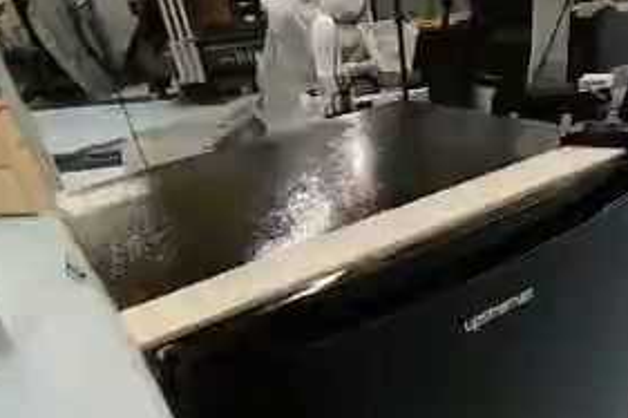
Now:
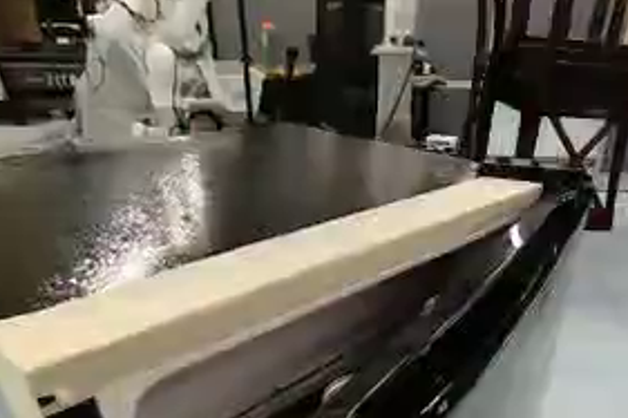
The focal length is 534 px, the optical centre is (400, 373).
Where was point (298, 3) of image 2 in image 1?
out of view
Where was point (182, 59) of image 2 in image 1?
[344, 25]
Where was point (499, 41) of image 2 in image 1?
out of view
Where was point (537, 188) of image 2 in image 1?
[616, 154]
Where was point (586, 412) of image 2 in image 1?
out of view
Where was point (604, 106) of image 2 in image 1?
out of view
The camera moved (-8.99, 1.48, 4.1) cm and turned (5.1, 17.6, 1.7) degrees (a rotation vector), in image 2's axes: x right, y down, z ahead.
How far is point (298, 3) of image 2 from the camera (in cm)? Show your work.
Same point in image 1: out of view, so can't triangulate
Depth by eye ≈ 298.1 cm
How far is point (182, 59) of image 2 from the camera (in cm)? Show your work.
Same point in image 1: (344, 25)
Lens distortion: small
Corrected for the turn = (344, 25) rotated by (-5.1, -17.6, -1.7) degrees = (165, 68)
Shift in x = 165 − 182 = -17 px
Pixels from centre = 165 − 400 = -235 px
Depth = (focal length × move right − pixels from centre × move ahead) / shift = (534 × (-8.99) − (-235) × 4.1) / (-17) = (-4800.66 − (-963.5)) / (-17) = -3837.16 / (-17) = 225.7 cm
